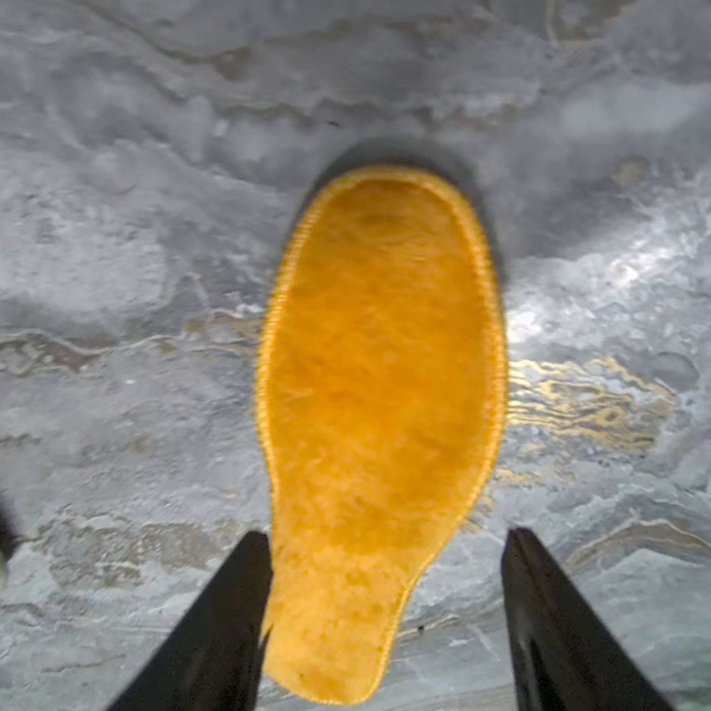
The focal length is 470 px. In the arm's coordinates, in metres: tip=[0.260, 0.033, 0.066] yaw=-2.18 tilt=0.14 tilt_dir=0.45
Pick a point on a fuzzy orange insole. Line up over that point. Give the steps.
Fuzzy orange insole: at (381, 396)
Going straight down, the gripper lands at: (415, 405)
Error right in the picture ≈ -0.010 m
Error up in the picture ≈ 0.003 m
Picture right, in the arm's axes = (cos(yaw), sin(yaw)) = (cos(-2.18), sin(-2.18)) = (-0.572, -0.820)
Picture up, in the arm's axes = (-sin(yaw), cos(yaw)) = (0.820, -0.572)
Move = error right × picture right + error up × picture up = -0.010 × (-0.572, -0.820) + 0.003 × (0.820, -0.572) = (0.008, 0.006) m
Goal = tip + move = (0.260, 0.033) + (0.008, 0.006) = (0.268, 0.039) m
Distance to move = √(0.008² + 0.006²) = 0.010 m
Lined up before moving (within 0.02 m)? 0.010 < 0.02, so yes
